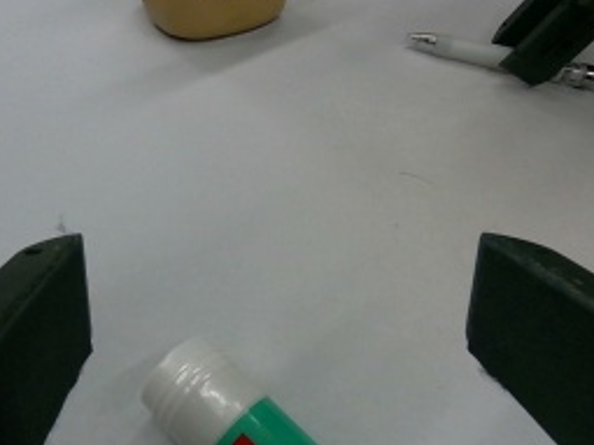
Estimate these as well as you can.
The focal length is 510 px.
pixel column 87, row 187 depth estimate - 20.1 centimetres
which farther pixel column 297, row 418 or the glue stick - pixel column 297, row 418
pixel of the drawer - no drawer visible
